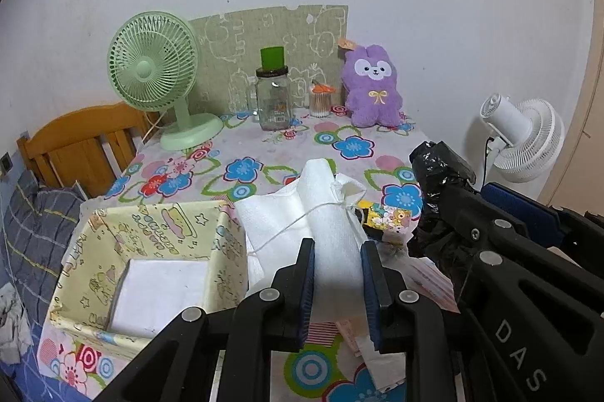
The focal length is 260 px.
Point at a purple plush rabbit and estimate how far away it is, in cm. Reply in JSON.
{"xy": [374, 89], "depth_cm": 55.5}
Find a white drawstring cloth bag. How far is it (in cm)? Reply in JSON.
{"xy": [321, 206], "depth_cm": 12.5}
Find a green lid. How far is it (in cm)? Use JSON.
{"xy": [272, 58], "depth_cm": 48.3}
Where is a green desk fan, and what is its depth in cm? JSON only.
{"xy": [154, 68], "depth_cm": 35.5}
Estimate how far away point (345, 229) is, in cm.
11.7
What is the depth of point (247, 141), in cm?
53.2
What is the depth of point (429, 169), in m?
0.12
